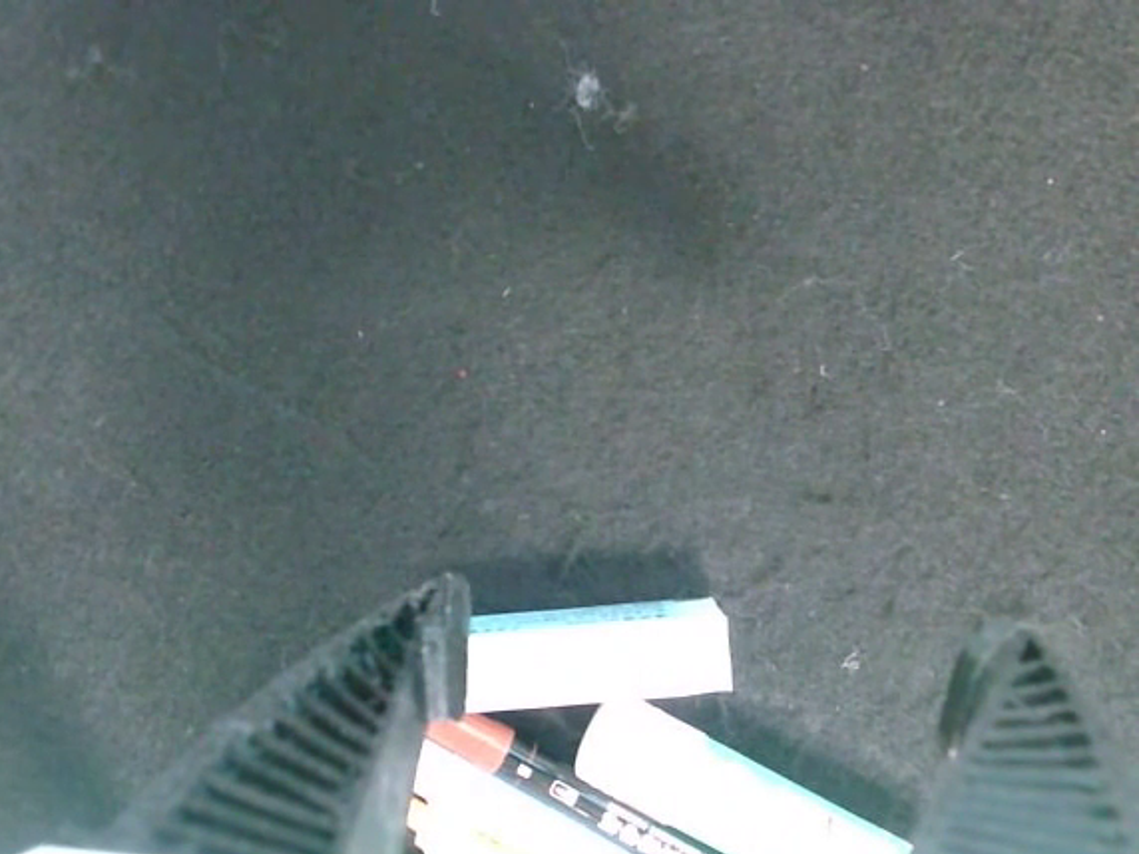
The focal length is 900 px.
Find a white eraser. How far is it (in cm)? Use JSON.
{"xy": [658, 647], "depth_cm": 18.7}
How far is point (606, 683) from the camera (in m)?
0.187
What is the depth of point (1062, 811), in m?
0.086
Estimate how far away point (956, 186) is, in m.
0.188
